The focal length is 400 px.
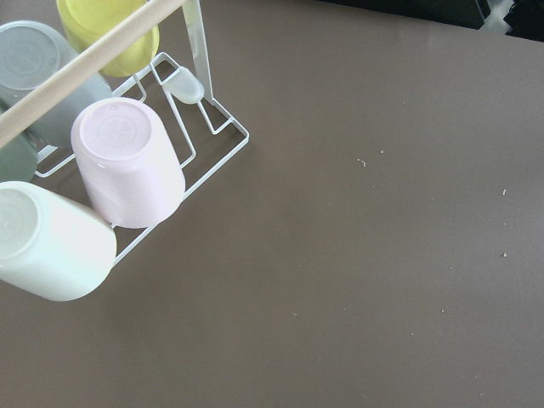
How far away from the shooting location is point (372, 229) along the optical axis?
0.419 meters

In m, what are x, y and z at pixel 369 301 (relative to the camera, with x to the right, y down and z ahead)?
(0.099, 0.097, 0.405)

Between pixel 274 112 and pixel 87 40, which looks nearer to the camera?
pixel 87 40

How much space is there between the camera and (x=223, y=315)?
38.5 cm

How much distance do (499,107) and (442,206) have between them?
0.478 ft

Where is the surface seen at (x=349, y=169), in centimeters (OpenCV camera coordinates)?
(8.4, -4.0, 42.9)

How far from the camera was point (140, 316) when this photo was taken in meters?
0.377

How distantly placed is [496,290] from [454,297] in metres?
0.050

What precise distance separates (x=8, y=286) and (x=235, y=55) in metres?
0.325

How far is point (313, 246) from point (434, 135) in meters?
0.191

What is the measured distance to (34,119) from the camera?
0.234 m

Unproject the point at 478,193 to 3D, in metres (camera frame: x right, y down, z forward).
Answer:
(0.230, -0.014, 0.442)

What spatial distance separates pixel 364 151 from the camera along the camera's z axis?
1.427 feet

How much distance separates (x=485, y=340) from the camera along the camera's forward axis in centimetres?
41.1

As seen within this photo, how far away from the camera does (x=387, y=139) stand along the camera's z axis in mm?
441

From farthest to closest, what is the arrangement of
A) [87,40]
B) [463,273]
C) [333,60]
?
[333,60] → [463,273] → [87,40]

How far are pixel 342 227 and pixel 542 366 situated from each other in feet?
0.841

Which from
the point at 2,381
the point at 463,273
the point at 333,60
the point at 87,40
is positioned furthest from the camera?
the point at 333,60

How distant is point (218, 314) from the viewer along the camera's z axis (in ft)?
1.263

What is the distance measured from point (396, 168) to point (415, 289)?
0.131 meters

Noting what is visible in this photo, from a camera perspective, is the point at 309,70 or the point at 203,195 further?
the point at 309,70

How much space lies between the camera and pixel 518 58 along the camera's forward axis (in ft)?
1.581
